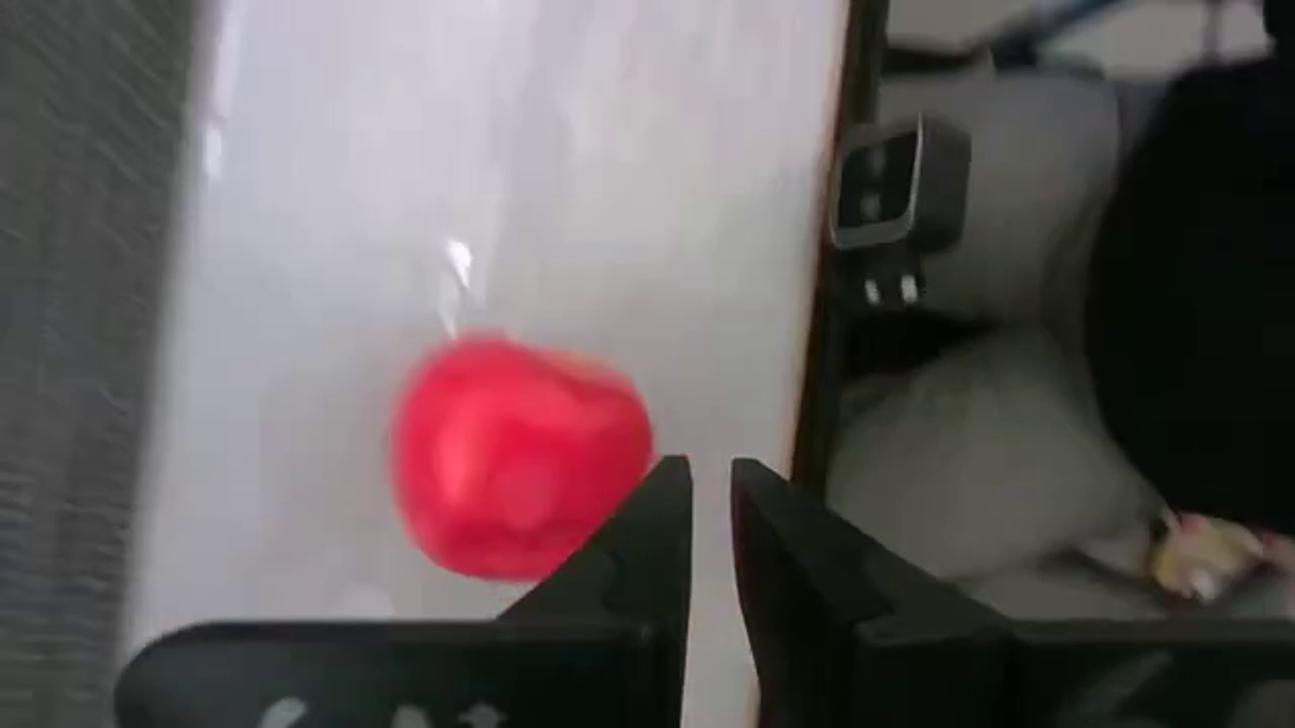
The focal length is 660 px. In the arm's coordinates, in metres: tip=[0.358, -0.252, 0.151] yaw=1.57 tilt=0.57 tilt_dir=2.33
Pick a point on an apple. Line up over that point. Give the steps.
Apple: pixel (523, 427)
Where the gripper would land: (580, 450)
Error right in the picture ≈ -0.015 m
Error up in the picture ≈ 0.006 m
Picture right, in the arm's axes = (cos(yaw), sin(yaw)) = (cos(1.57), sin(1.57)) = (0.001, 1.000)
Picture up, in the arm's axes = (-sin(yaw), cos(yaw)) = (-1.000, 0.001)
Move = error right × picture right + error up × picture up = -0.015 × (0.001, 1.000) + 0.006 × (-1.000, 0.001) = (-0.006, -0.015) m
New position = tip + move = (0.358, -0.252) + (-0.006, -0.015) = (0.352, -0.267) m
Length of the move = √((-0.006)² + (-0.015)²) = 0.016 m
Lined up already (within 0.02 m)? 0.016 < 0.02, so yes
